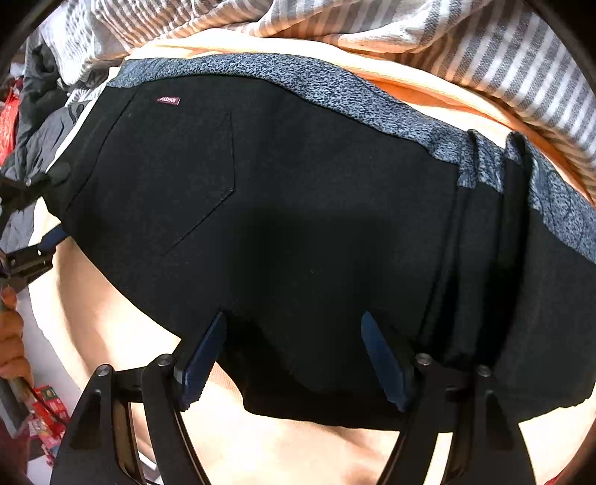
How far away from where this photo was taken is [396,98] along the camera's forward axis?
0.370 ft

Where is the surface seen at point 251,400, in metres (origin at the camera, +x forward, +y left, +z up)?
(0.121, 0.026, -0.092)

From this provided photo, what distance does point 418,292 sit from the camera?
108mm

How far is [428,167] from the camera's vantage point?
110 millimetres

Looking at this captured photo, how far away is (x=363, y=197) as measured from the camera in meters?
0.114

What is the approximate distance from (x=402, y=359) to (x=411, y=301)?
0.152 ft

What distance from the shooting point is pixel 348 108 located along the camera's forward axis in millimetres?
115

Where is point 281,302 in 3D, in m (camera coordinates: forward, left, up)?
(0.119, 0.006, -0.026)

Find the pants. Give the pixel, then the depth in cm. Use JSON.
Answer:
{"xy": [283, 231], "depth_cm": 12.1}

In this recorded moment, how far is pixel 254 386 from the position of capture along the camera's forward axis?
120 millimetres

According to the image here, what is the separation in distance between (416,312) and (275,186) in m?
0.103

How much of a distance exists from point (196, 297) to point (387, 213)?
0.381 ft

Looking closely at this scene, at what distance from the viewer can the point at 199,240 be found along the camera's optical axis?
125 mm

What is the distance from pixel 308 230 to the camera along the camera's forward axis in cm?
11.9

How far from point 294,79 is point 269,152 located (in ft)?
0.181

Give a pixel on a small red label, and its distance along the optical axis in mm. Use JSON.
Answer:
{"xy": [168, 100], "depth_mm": 131}

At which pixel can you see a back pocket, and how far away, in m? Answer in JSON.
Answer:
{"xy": [167, 178], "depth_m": 0.129}
